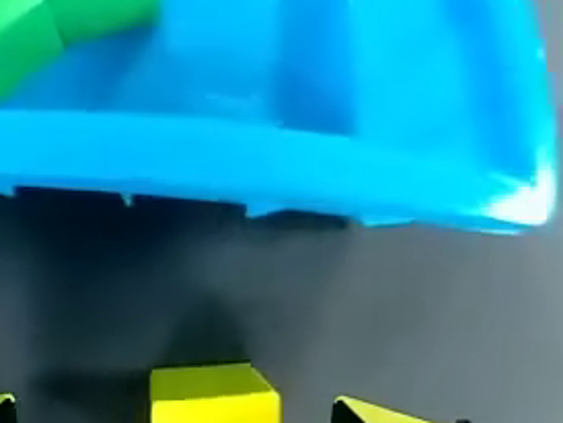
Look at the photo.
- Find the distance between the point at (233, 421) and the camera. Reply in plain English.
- Relative to the camera, the point at (233, 421) sits at a depth of 3.6 inches.
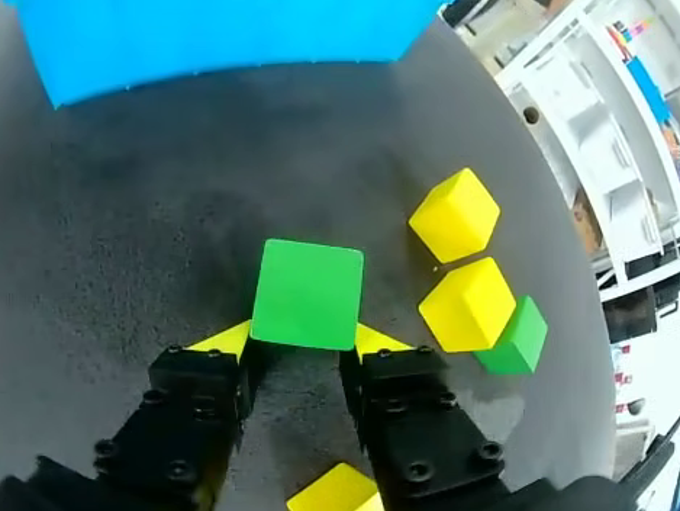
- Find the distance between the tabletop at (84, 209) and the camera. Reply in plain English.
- Relative to the camera, the tabletop at (84, 209) sits at a depth of 3.2 inches.
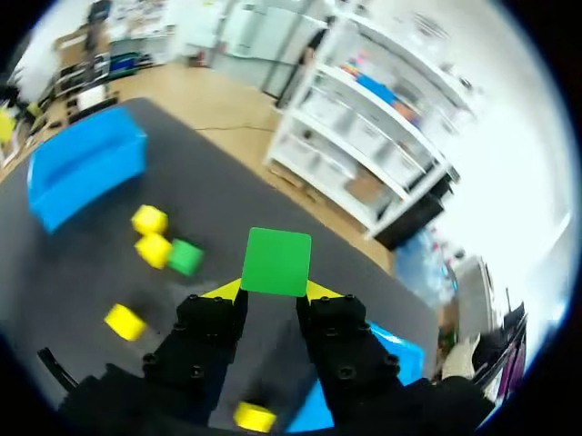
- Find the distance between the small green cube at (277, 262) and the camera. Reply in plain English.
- Relative to the camera, the small green cube at (277, 262) sits at a depth of 3.3 inches.
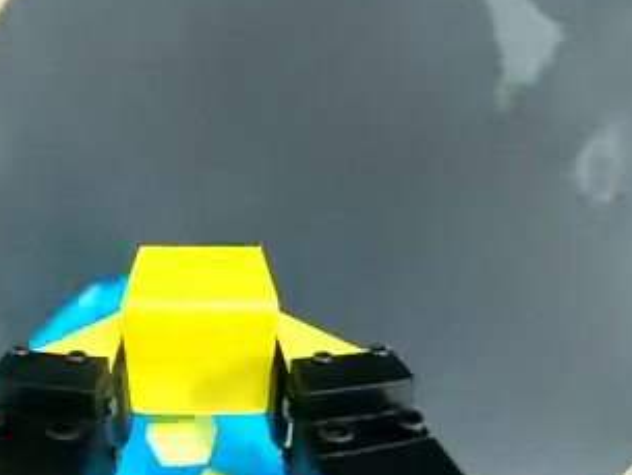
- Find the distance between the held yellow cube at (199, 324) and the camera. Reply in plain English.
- Relative to the camera, the held yellow cube at (199, 324) sits at a depth of 3.7 inches.
